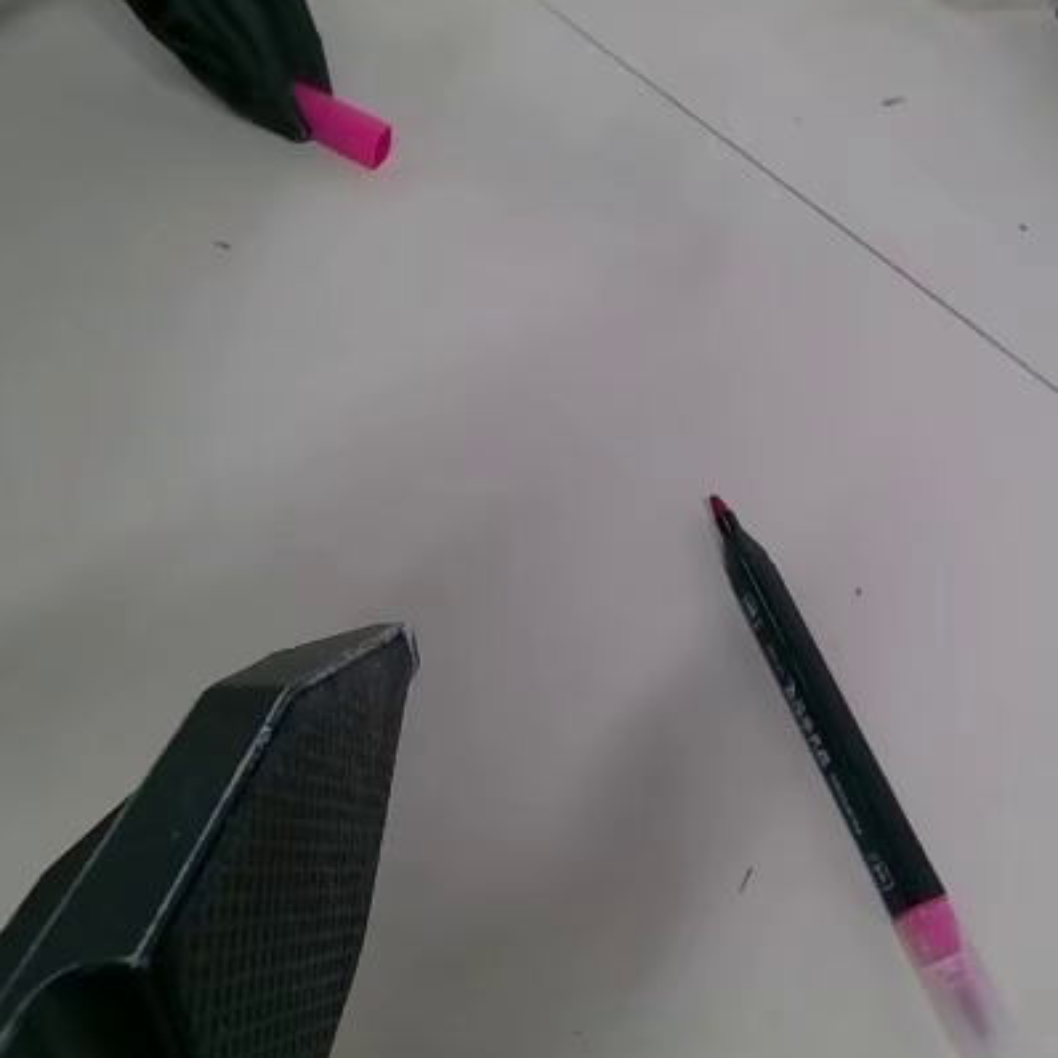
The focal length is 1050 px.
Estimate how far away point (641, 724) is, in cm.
22.4
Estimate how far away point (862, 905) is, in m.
0.215
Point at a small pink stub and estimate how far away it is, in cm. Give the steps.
Pixel: (341, 126)
Edges: (300, 106), (390, 151)
Span in pixels = √((390 - 300)² + (151 - 106)²) = 101 px
Actual span ≈ 2.5 cm
Depth = focal length · actual span / span in pixels = 1050 · 2.5 / 101 = 26.0 cm
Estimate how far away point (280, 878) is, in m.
0.070
